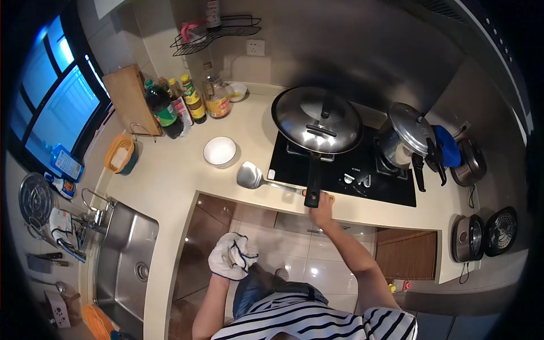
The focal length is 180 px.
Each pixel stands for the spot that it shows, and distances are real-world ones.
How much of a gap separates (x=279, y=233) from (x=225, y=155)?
3.082ft

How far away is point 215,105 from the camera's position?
2.291ft

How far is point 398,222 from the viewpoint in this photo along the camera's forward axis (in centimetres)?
64.7

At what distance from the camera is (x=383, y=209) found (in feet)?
2.130

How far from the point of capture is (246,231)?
1.345m

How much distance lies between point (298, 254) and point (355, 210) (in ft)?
2.593

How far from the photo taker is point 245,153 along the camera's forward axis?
702 millimetres

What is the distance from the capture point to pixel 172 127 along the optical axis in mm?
694

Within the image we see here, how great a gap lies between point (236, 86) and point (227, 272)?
2.719ft

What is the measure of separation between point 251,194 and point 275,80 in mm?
568

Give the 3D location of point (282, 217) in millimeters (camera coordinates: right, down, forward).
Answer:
(86, 359, 1408)

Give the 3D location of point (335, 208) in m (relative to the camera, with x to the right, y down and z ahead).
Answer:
(0.243, 0.132, 0.622)

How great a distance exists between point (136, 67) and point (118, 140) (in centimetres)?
44.0

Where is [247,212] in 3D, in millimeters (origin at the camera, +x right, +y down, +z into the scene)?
(-197, 312, 1390)

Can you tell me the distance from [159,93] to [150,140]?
1.041ft

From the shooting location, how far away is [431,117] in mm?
560

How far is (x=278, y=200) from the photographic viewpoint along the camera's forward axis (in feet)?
2.084

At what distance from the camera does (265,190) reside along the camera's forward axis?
2.133ft
